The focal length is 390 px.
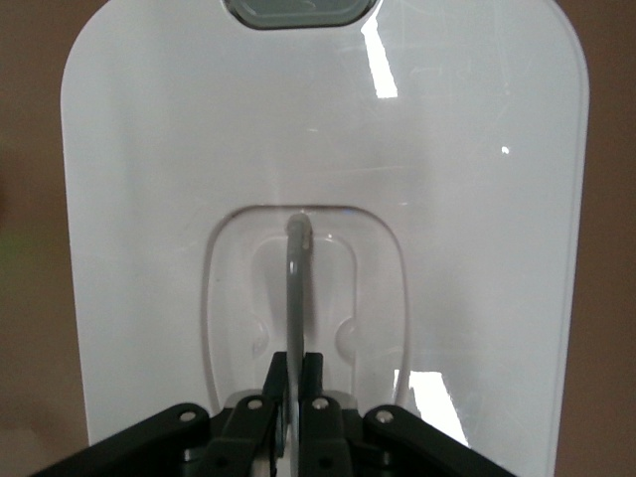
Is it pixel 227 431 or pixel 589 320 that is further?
pixel 589 320

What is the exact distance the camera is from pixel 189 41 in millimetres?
161

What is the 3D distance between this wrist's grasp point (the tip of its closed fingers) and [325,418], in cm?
5.7

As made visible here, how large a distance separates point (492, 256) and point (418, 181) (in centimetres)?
4.5

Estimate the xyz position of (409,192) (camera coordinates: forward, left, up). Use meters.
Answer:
(0.162, -0.037, 0.021)

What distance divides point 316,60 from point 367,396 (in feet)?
0.50

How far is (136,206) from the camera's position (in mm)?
178

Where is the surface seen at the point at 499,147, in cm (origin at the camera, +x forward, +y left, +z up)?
(15.4, -7.2, 3.8)

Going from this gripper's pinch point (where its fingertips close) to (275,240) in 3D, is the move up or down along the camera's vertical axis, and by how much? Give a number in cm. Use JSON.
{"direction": "up", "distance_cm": 6.3}

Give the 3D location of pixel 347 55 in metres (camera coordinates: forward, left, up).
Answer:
(0.154, -0.011, 0.076)

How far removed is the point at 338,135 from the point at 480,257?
7.9cm

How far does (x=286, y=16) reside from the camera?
0.505ft

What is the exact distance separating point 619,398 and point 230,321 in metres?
0.48

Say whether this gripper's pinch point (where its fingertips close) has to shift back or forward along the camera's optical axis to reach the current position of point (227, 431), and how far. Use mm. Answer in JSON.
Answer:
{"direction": "back", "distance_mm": 63}

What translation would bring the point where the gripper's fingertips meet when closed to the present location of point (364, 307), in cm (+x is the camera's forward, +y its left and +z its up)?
(1.1, -3.0, 3.3)

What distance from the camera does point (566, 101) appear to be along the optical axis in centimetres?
14.8

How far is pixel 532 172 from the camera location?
6.06 inches

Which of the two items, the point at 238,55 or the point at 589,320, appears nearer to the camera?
the point at 238,55

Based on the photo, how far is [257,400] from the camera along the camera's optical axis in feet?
0.39

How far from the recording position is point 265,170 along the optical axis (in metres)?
0.17

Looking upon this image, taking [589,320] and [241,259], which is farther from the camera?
[589,320]

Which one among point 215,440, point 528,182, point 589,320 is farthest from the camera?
point 589,320

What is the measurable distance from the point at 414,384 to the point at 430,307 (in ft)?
0.12

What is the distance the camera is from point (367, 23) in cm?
15.1

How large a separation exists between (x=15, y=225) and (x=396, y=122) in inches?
23.13

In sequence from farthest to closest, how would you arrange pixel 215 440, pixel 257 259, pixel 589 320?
pixel 589 320 → pixel 257 259 → pixel 215 440

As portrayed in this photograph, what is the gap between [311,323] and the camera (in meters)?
0.18
